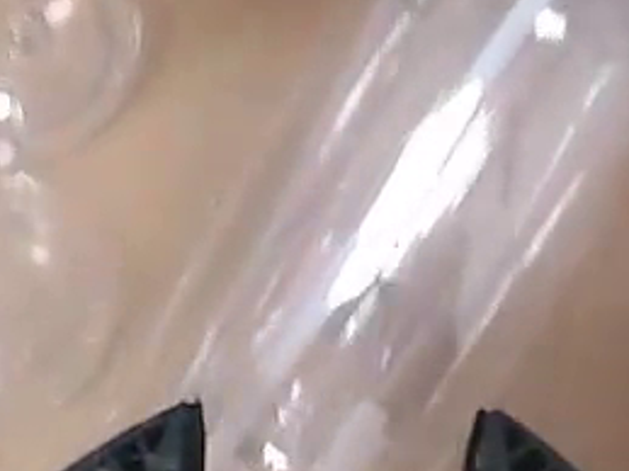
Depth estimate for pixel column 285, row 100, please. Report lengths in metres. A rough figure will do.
0.19m.
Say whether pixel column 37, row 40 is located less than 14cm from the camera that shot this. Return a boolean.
False
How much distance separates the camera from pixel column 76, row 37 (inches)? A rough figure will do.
8in.
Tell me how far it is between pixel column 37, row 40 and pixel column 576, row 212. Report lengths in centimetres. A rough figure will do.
10cm.
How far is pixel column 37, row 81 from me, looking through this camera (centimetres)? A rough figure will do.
19cm.
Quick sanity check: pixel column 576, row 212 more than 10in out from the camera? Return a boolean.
False
